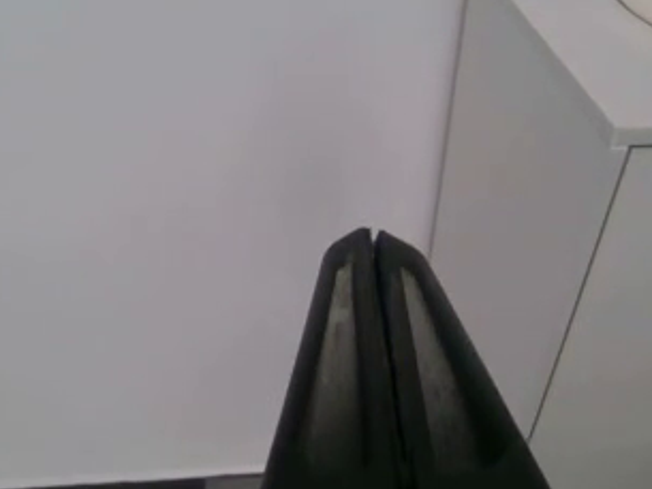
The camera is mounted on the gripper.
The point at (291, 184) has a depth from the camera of 55.1 cm.
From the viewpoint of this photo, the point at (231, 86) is 49.9 cm away.
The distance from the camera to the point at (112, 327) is 62.1 cm.
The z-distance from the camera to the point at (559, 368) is 35.3 cm.
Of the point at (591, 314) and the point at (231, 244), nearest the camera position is the point at (591, 314).
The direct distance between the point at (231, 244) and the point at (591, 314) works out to 32.5 cm.
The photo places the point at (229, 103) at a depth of 50.6 cm.
